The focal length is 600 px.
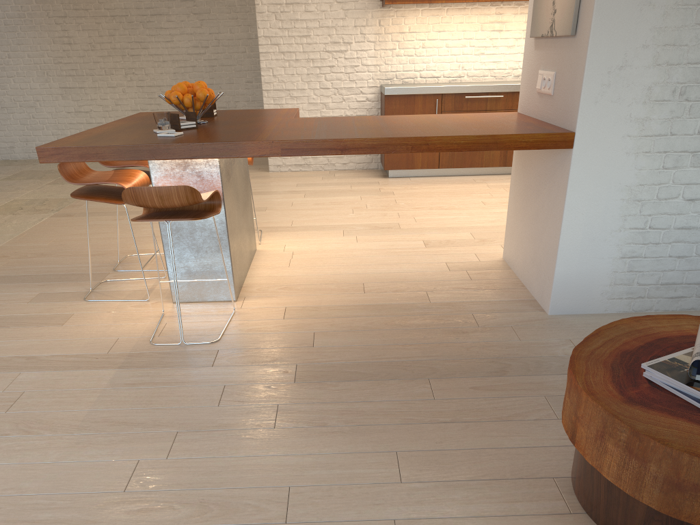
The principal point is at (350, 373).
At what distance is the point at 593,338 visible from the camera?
6.30ft

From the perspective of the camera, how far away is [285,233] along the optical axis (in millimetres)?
4742

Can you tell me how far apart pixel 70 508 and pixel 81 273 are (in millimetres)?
2520

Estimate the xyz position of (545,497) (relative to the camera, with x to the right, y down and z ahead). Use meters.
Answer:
(0.63, 0.40, 1.92)

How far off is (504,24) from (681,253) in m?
4.62

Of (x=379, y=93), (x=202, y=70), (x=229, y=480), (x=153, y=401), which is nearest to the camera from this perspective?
(x=229, y=480)

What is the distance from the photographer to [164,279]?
3.85 metres

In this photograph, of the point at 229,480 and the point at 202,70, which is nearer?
the point at 229,480

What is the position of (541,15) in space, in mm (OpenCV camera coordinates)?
(995, -1859, 3093)

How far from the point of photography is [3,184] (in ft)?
22.4

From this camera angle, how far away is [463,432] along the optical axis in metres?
2.26

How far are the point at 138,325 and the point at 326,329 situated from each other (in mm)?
1019

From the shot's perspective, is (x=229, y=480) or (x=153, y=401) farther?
(x=153, y=401)

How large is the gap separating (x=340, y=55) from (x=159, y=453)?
5.80 m

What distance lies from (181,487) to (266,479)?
0.29 metres

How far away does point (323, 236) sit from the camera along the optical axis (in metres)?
4.65

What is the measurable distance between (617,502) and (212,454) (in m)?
1.35

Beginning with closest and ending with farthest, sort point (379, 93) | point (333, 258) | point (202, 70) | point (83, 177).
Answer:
1. point (83, 177)
2. point (333, 258)
3. point (379, 93)
4. point (202, 70)

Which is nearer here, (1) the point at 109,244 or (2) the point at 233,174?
(2) the point at 233,174

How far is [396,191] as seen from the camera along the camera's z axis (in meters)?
6.03

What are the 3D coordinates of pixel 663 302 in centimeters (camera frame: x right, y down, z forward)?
(168, -38, 319)

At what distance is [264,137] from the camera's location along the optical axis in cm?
285

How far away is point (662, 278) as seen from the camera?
3.12 metres
